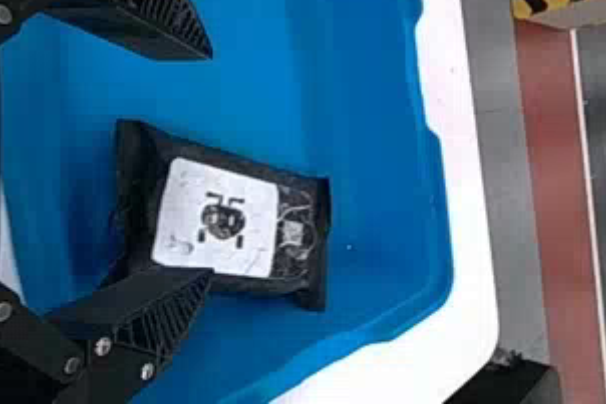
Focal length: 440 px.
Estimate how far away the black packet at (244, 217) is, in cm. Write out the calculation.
Physical span ≈ 12.3 cm
Opposite edges: (119, 201), (327, 229)
Span in pixels = √((327 − 119)² + (229 − 201)²) = 210 px
Distance = focal length × physical span / span in pixels = 440 × 12.3 / 210 = 25.8 cm
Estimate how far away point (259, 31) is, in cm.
30.7
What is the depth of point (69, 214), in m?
0.217
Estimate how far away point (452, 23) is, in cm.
47.5
